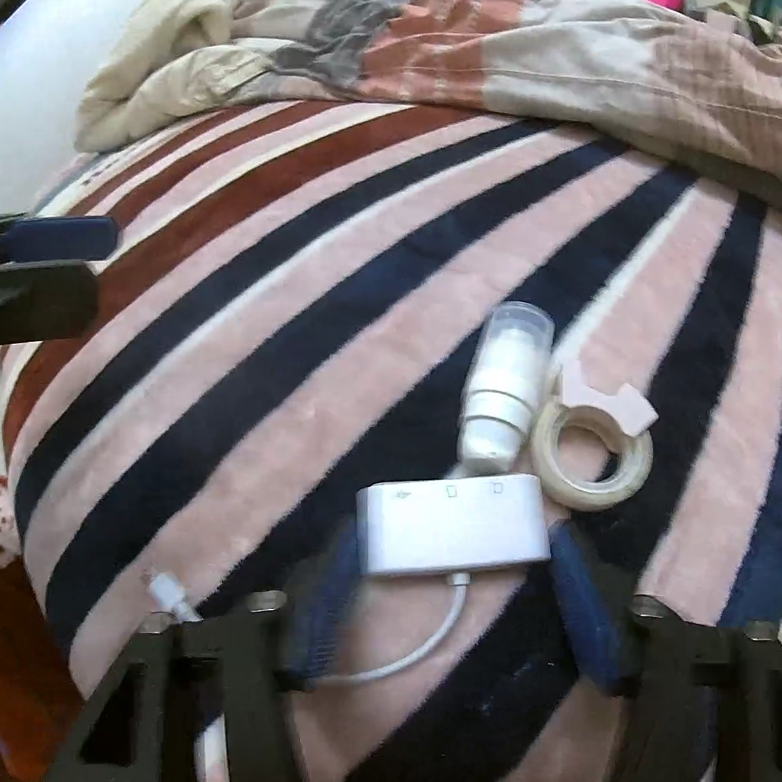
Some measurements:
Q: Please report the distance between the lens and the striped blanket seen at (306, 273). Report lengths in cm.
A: 18.0 centimetres.
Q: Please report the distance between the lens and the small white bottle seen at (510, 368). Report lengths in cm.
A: 13.0 centimetres.
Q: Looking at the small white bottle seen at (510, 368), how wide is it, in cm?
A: 2.5 centimetres.
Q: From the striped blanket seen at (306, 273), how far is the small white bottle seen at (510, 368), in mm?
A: 117 millimetres.
